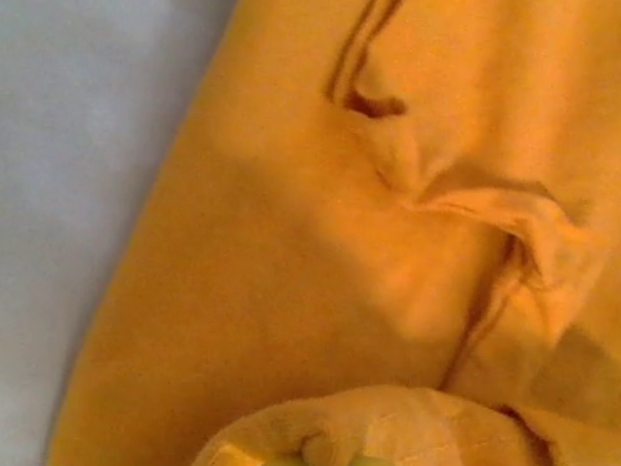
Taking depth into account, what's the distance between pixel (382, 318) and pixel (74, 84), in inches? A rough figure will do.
3 in

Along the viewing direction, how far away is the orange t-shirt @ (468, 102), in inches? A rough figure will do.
6 in

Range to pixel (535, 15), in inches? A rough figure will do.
6 in

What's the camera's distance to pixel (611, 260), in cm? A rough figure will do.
20 cm

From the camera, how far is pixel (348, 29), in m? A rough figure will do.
0.14 m

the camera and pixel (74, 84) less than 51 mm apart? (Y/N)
N

